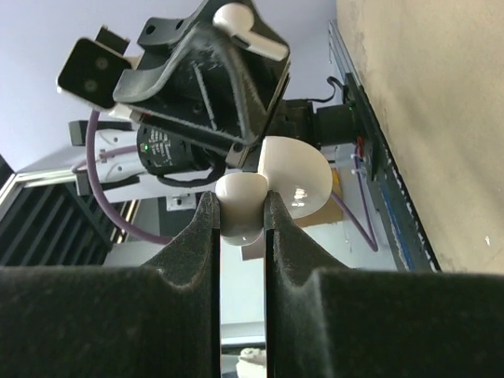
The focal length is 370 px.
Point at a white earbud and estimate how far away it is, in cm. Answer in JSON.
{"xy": [234, 19], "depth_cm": 14.6}
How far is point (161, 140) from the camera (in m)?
0.315
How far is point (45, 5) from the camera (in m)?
0.749
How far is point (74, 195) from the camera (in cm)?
315.0
